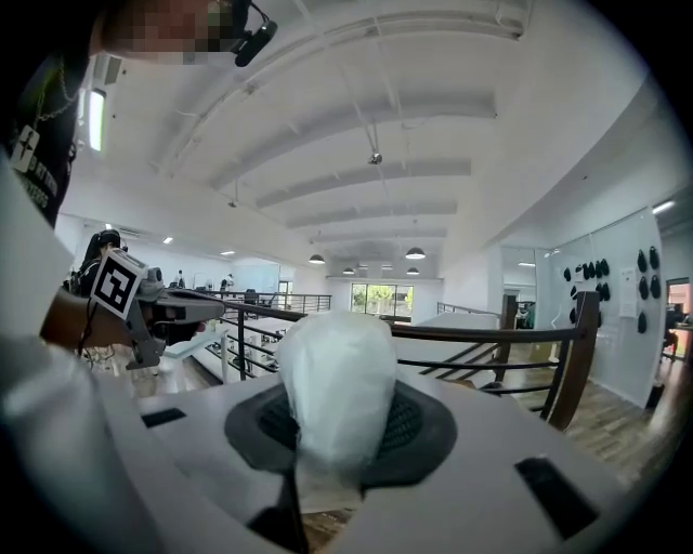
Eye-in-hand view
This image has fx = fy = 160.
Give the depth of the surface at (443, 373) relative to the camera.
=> 1.96 metres.
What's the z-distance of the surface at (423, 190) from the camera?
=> 3.47 metres.
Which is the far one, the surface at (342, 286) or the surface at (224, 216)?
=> The surface at (342, 286).
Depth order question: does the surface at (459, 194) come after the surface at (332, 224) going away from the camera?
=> No.
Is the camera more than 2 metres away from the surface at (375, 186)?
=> Yes.
